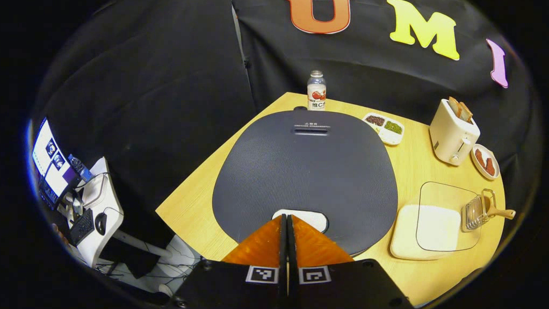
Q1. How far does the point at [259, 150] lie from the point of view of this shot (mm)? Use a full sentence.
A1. Relative to the camera, the point at [259, 150] sits at a depth of 218 mm.

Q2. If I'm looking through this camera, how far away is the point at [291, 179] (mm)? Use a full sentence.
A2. In camera coordinates, the point at [291, 179] has a depth of 180 mm.

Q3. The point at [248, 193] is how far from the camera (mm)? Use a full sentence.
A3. The estimated depth of the point at [248, 193] from the camera is 173 mm.

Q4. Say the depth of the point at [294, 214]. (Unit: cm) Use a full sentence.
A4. The point at [294, 214] has a depth from the camera of 14.7 cm.

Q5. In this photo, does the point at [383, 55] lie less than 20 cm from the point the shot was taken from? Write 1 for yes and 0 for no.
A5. 0

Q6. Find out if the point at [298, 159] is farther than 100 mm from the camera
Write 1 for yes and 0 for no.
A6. 1

